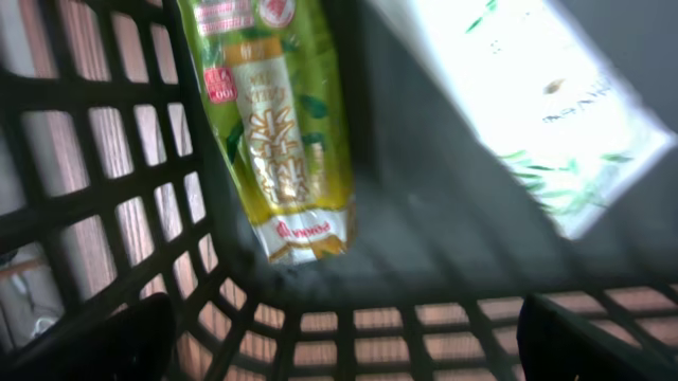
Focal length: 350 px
the grey slotted plastic basket at (398,311) sideways correction: 3.4 centimetres right.
TCP to the grey slotted plastic basket at (398,311) along tool axis: 7.7 centimetres.
